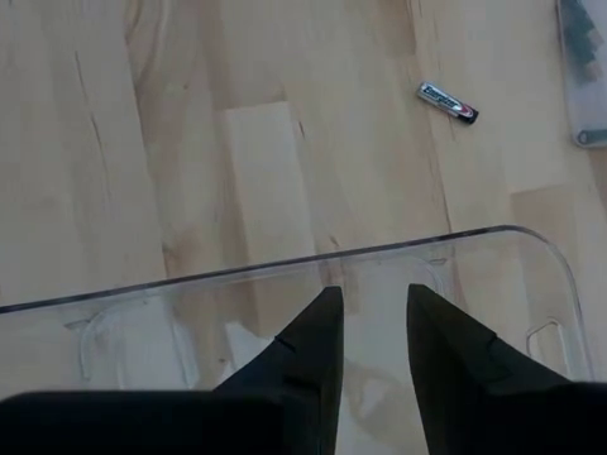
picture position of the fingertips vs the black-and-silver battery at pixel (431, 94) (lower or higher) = lower
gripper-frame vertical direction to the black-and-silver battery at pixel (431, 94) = up
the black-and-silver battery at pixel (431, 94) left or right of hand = right
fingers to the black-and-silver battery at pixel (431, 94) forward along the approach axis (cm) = 19
